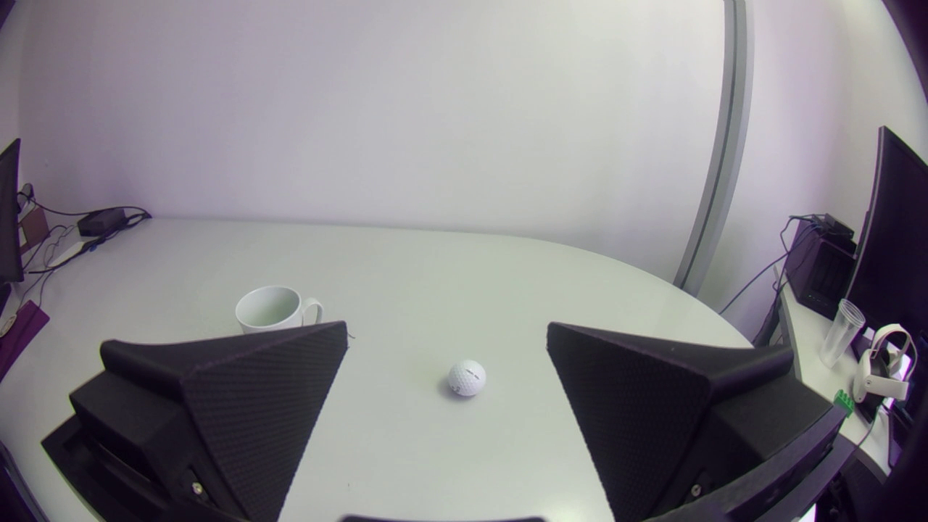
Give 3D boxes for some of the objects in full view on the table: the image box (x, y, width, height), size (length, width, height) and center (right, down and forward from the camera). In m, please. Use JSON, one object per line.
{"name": "white golf ball", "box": [447, 360, 39, 37], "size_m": [0.040, 0.028, 0.040], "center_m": [0.003, 0.141, 0.367]}

